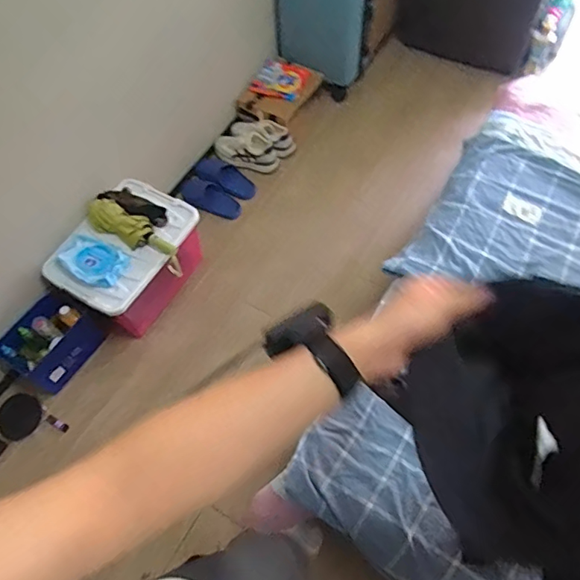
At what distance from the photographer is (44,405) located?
1577mm

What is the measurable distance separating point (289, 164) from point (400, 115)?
498 mm

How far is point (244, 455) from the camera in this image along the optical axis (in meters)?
0.417

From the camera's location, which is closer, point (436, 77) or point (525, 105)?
point (525, 105)

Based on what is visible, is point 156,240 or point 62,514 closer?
point 62,514

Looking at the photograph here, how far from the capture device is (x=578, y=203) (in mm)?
1353

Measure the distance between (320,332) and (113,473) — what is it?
0.200 metres

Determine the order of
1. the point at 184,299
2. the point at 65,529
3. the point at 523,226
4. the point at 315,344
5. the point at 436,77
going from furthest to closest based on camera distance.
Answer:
the point at 436,77 > the point at 184,299 > the point at 523,226 > the point at 315,344 > the point at 65,529

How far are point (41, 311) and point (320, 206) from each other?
1001 mm

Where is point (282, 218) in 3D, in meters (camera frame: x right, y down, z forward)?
(-0.029, -0.265, 1.880)

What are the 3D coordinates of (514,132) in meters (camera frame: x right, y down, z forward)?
(0.653, -0.459, 1.469)

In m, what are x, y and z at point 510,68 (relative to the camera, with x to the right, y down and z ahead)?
(0.884, -0.887, 2.023)

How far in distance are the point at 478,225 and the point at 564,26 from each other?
4.392ft

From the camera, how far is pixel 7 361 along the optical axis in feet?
5.034

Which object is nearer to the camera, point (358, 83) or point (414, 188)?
point (414, 188)

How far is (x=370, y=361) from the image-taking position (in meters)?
0.452

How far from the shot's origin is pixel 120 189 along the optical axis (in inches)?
63.98

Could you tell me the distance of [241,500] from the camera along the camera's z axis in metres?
1.527

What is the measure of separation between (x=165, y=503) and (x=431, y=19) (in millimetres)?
2148

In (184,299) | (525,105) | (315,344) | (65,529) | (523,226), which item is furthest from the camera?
(184,299)

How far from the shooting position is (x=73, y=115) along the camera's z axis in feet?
4.619

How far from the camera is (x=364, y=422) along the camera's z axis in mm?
1118

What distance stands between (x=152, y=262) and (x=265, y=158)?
26.47 inches
